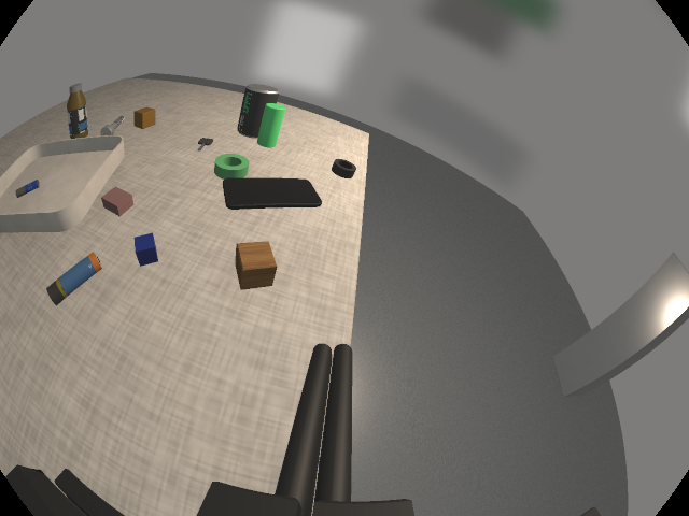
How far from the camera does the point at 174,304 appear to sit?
0.199 metres

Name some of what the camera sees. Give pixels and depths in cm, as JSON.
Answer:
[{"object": "key", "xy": [205, 142], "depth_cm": 39.9}, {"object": "battery", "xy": [73, 278], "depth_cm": 14.2}, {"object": "block", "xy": [255, 264], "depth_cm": 22.5}, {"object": "phone", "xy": [269, 192], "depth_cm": 35.1}]

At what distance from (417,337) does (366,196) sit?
1.298 m

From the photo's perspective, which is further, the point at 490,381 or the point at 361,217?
the point at 490,381

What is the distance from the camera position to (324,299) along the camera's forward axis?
0.892ft

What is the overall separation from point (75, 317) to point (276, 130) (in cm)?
45.6

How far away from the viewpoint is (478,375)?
123.7 centimetres

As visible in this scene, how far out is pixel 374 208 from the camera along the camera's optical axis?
6.678ft

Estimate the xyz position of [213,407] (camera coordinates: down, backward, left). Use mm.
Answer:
(119, -156, 104)

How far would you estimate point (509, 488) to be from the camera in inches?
29.09

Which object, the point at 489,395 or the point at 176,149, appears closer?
the point at 176,149

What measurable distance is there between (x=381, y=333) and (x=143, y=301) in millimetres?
1159

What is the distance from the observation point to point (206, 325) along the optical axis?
0.658 ft

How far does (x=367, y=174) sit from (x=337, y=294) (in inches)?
93.08

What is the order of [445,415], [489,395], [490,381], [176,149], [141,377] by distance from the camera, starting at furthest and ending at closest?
[490,381], [489,395], [445,415], [176,149], [141,377]

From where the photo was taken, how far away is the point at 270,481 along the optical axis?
0.132 m

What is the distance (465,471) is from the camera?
0.801 meters

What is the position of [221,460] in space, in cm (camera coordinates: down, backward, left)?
(15.2, -12.9, 9.3)
